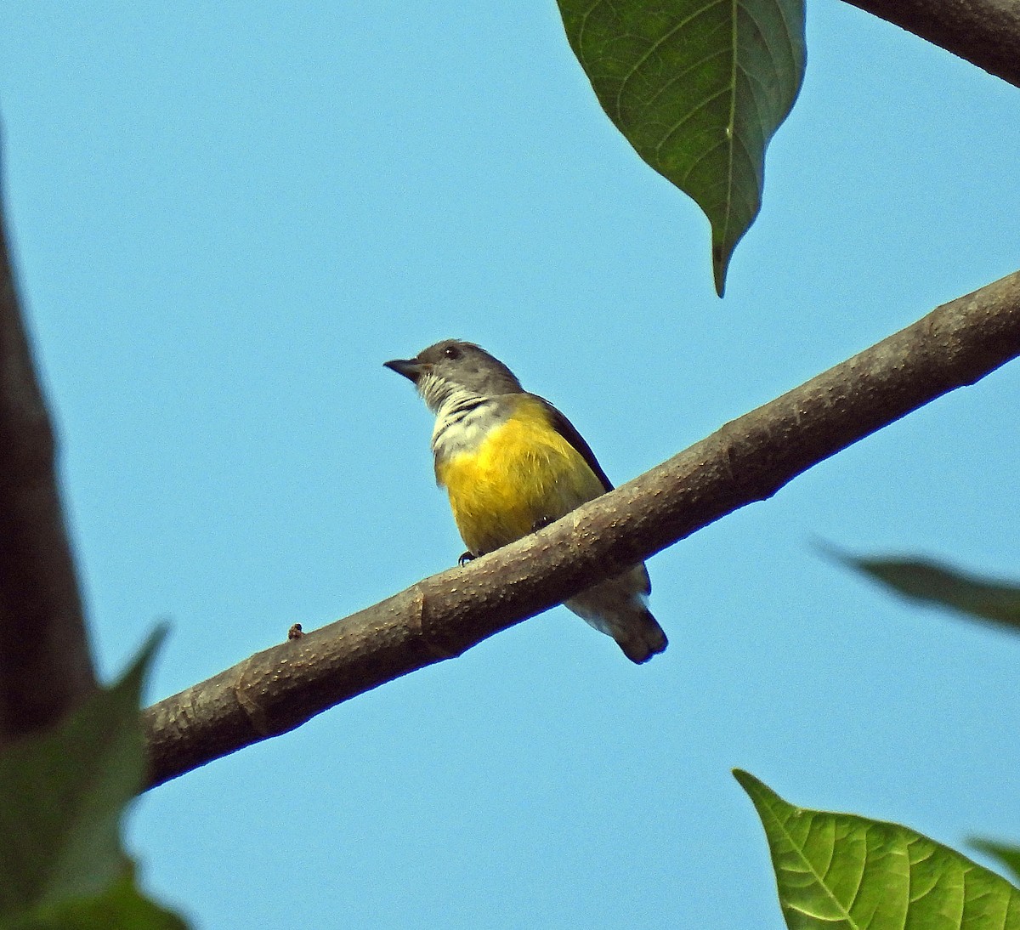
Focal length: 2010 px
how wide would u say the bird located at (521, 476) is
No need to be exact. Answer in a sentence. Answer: The bird located at (521, 476) is approximately 4 centimetres in width.
